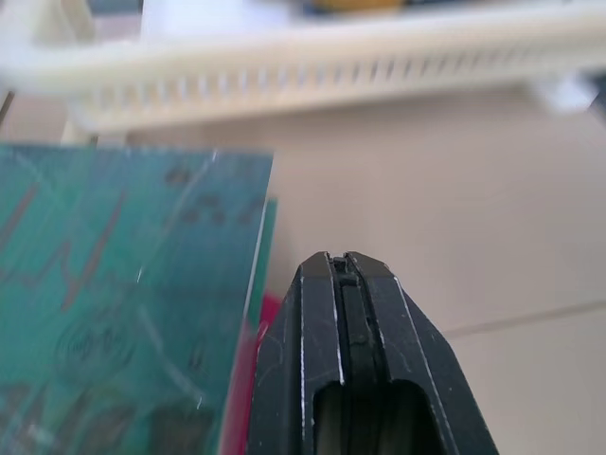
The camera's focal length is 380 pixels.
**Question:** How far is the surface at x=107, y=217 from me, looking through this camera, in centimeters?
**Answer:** 14.3 centimeters

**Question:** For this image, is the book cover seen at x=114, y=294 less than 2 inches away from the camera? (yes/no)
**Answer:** No

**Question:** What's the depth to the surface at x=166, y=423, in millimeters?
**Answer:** 99 millimeters

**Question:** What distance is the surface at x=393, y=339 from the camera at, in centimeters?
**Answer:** 6.1 centimeters

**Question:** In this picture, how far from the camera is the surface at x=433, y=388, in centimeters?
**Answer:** 5.5 centimeters

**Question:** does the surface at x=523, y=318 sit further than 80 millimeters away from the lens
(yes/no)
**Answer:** Yes

